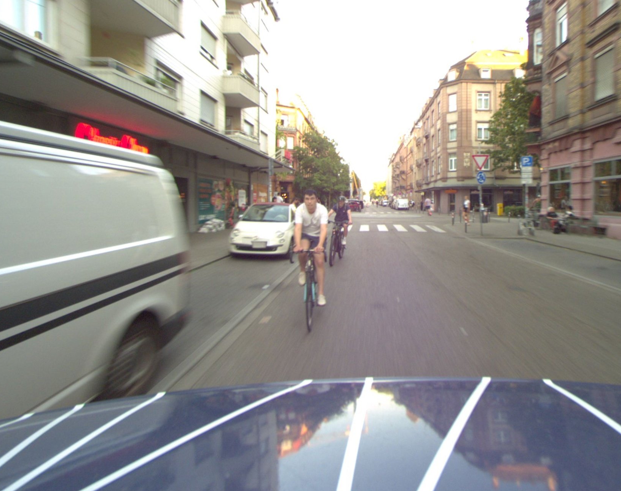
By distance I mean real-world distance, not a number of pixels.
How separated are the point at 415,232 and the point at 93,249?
16523 millimetres

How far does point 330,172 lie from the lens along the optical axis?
4690cm

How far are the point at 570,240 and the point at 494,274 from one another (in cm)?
750

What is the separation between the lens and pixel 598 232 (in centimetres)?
1217

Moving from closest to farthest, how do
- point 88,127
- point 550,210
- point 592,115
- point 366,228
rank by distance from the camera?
point 88,127 < point 592,115 < point 550,210 < point 366,228

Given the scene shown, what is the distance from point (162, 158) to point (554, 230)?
1631 cm

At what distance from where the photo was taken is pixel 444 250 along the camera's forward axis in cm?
1126

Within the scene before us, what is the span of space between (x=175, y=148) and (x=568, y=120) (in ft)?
54.2

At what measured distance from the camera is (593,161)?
12.0 metres

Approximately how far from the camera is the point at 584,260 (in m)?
8.71

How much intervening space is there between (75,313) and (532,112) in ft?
69.2

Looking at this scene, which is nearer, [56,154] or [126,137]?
[56,154]

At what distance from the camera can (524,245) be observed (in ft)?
39.4

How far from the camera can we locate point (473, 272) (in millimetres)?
7666

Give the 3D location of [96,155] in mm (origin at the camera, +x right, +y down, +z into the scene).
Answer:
(-5332, -2373, 9800)

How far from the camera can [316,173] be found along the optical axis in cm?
4560

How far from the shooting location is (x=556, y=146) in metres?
14.4

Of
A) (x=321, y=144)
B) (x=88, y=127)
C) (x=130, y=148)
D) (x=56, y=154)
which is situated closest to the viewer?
(x=56, y=154)

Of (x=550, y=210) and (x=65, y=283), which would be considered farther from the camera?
(x=550, y=210)

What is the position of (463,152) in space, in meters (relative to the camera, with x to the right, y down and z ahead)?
(17.68, -10.54, 36.43)

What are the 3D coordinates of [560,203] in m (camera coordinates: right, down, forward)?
(12.60, -2.02, 15.40)

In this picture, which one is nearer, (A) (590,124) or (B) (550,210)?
(A) (590,124)

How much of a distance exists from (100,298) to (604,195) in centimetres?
1643
